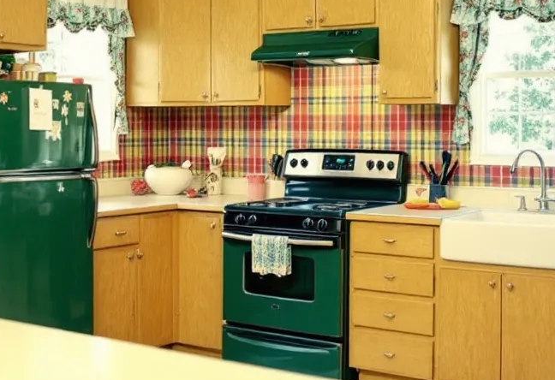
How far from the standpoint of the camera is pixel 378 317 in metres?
4.61

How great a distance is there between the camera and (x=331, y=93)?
5487 mm

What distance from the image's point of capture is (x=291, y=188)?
18.1 feet

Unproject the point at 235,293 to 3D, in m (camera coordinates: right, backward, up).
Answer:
(-0.22, -4.91, -0.55)

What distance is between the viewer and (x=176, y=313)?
5.27 m

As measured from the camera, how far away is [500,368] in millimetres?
4328

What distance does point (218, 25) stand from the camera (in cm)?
543

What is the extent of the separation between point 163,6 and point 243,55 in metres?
0.62

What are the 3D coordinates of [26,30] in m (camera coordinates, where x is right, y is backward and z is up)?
(-1.29, -4.69, 0.82)

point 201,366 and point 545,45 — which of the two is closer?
point 201,366

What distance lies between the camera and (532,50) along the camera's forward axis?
497 cm

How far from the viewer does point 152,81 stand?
564 cm

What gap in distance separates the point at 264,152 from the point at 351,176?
2.30 ft

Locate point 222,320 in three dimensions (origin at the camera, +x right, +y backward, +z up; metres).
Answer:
(-0.30, -5.10, -0.72)

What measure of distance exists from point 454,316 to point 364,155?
1212mm

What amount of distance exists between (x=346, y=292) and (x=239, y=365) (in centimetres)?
301

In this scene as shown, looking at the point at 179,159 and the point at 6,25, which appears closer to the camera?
the point at 6,25

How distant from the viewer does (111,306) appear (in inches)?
192

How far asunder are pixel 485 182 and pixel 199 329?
1.75 m

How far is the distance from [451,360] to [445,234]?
0.59 m

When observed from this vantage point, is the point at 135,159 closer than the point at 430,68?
No

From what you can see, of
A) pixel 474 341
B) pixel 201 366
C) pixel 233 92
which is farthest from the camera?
pixel 233 92

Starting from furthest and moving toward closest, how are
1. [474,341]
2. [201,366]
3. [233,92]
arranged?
1. [233,92]
2. [474,341]
3. [201,366]
